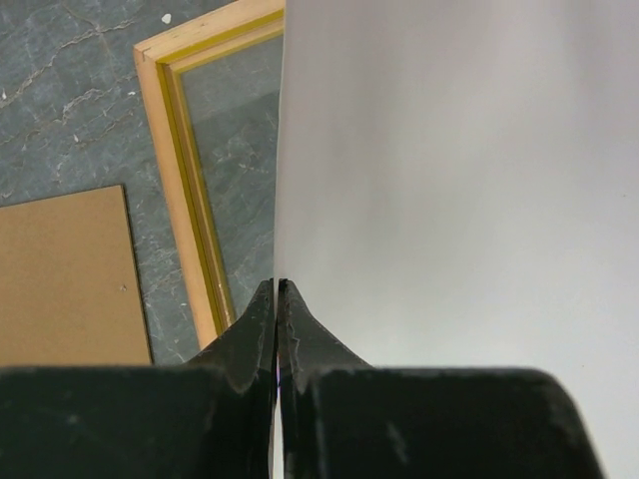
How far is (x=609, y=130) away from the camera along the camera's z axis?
8.74 inches

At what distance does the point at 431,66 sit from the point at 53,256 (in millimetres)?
304

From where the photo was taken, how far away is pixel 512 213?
236mm

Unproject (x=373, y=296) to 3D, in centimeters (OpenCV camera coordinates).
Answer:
(3.1, 3.3, 25.4)

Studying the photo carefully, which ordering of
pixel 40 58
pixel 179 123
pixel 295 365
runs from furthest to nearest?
pixel 40 58
pixel 179 123
pixel 295 365

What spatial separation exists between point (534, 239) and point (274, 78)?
174 millimetres

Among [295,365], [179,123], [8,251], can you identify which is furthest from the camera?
[8,251]

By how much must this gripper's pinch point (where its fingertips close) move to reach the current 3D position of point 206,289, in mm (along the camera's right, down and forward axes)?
(-59, 15, 125)

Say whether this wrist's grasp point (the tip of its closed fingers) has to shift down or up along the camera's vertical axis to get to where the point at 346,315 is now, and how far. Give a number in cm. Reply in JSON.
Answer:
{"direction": "down", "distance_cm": 2.8}

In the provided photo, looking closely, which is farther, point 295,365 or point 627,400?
point 627,400

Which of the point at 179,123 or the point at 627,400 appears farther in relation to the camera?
the point at 179,123

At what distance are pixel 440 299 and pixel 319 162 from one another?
0.104 meters

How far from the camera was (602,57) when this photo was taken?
0.220m

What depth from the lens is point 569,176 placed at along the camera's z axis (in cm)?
22.8

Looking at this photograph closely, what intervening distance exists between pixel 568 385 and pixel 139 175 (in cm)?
29.4

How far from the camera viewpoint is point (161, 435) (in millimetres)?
30

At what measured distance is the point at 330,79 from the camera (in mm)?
244

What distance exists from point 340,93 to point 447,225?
0.309ft

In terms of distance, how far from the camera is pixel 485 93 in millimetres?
232

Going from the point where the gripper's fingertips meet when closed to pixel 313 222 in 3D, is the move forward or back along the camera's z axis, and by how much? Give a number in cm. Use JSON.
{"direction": "forward", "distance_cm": 10.6}

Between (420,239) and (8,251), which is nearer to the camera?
(420,239)

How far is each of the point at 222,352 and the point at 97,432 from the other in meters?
0.054

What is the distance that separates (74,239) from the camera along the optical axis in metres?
0.317

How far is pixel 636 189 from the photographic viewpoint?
0.223 meters

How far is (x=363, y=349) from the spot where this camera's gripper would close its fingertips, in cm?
12.6

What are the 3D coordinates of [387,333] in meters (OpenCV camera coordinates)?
(0.039, 0.055, 0.255)

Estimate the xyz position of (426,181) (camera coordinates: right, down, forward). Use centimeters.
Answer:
(5.8, -3.2, 24.2)
